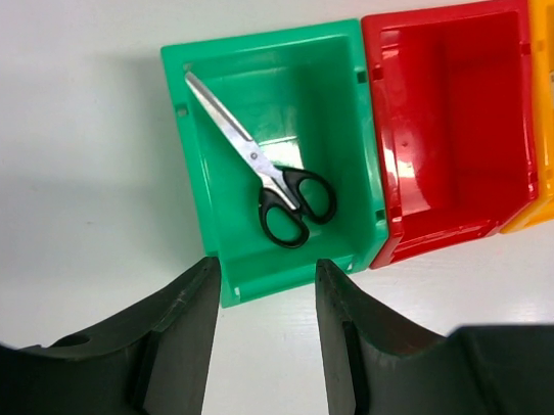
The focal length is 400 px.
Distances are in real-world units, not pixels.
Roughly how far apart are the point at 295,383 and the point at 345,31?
0.948ft

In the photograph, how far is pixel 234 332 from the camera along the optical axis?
33.5cm

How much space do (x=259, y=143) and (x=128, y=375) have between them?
0.858 ft

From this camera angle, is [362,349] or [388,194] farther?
[388,194]

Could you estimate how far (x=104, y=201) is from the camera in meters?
0.298

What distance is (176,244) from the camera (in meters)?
0.314

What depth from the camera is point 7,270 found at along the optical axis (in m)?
0.291

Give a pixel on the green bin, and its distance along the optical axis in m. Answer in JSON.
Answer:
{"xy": [345, 125], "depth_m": 0.272}

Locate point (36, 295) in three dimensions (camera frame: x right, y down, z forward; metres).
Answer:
(-0.181, 0.067, 0.298)

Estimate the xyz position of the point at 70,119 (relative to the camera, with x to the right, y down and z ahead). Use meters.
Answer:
(-0.146, -0.062, 0.285)

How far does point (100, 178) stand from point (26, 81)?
80mm

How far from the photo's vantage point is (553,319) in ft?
1.330

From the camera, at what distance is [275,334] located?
13.50 inches

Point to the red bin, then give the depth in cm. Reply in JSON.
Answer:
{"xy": [453, 125], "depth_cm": 34.1}

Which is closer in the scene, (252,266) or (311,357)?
(252,266)

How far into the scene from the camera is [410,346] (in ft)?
0.229

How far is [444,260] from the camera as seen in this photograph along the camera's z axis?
14.42 inches

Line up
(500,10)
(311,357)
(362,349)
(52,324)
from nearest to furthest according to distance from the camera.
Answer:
(362,349)
(500,10)
(52,324)
(311,357)

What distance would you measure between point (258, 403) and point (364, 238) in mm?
185
